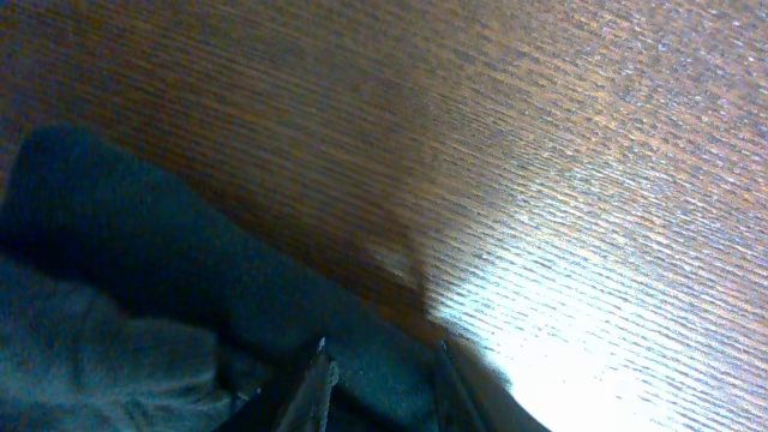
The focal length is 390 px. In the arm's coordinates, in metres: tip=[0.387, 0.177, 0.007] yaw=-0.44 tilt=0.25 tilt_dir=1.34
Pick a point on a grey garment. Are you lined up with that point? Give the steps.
Grey garment: at (105, 371)
Where the gripper would land: (381, 340)
Error right in the picture ≈ -0.072 m
Error up in the picture ≈ -0.006 m
Picture right, in the arm's axes = (cos(yaw), sin(yaw)) = (cos(-0.44), sin(-0.44)) = (0.905, -0.426)
Picture up, in the arm's axes = (-sin(yaw), cos(yaw)) = (0.426, 0.905)
Move = error right × picture right + error up × picture up = -0.072 × (0.905, -0.426) + (-0.006) × (0.426, 0.905) = (-0.068, 0.025) m
Target = tip + move = (0.387, 0.177) + (-0.068, 0.025) = (0.319, 0.202) m
Distance to move = √((-0.068)² + 0.025²) = 0.072 m
Lined up (within 0.02 m)? 0.072 ≥ 0.02, so no
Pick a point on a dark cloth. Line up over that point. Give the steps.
Dark cloth: at (105, 221)
Where the gripper would land: (381, 340)
Error right in the picture ≈ -0.074 m
Error up in the picture ≈ 0.031 m
Picture right, in the arm's axes = (cos(yaw), sin(yaw)) = (cos(-0.44), sin(-0.44)) = (0.905, -0.426)
Picture up, in the arm's axes = (-sin(yaw), cos(yaw)) = (0.426, 0.905)
Move = error right × picture right + error up × picture up = -0.074 × (0.905, -0.426) + 0.031 × (0.426, 0.905) = (-0.054, 0.060) m
Target = tip + move = (0.387, 0.177) + (-0.054, 0.060) = (0.333, 0.237) m
Distance to move = √((-0.054)² + 0.060²) = 0.081 m
Lined up already (within 0.02 m)? 0.081 ≥ 0.02, so no
